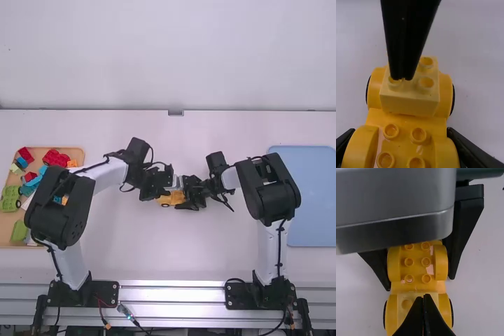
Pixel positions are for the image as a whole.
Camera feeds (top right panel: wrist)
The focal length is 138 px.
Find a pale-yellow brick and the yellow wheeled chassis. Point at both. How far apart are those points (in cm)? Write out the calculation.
Pale-yellow brick: pixel (410, 104), depth ≈ 7.5 cm
Yellow wheeled chassis: pixel (404, 120), depth ≈ 8.7 cm
Gap across the image ≈ 1.2 cm
Depth gap = 8.7 - 7.5 = 1.2 cm
Total distance = √(gap across the image² + depth gap²) = √(1.2² + 1.2²) = 1.7 cm
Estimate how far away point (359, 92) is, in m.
0.129
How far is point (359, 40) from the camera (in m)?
0.168
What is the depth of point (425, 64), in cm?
8.5
